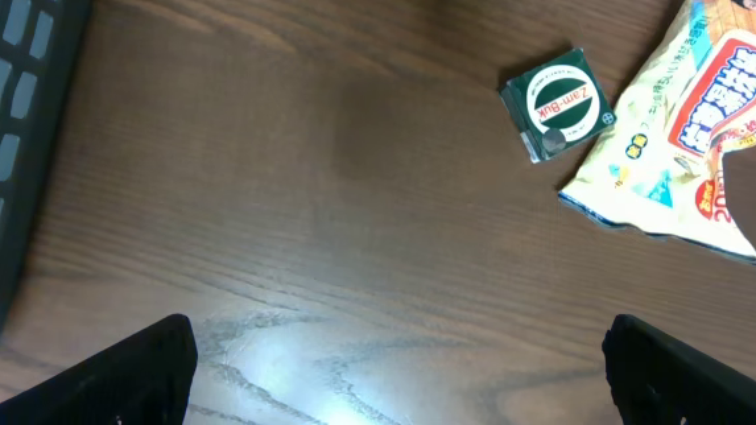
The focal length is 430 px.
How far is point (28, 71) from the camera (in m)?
0.24
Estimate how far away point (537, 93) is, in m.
0.30
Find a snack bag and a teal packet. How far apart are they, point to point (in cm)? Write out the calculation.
Snack bag: at (723, 86), depth ≈ 28.8 cm
Teal packet: at (553, 97), depth ≈ 30.4 cm
Offset across the image ≈ 11.1 cm
Depth offset = 30.4 - 28.8 = 1.6 cm
Total distance = √(offset across the image² + depth offset²) = √(11.1² + 1.6²) = 11.2 cm
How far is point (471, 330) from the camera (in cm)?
31.3
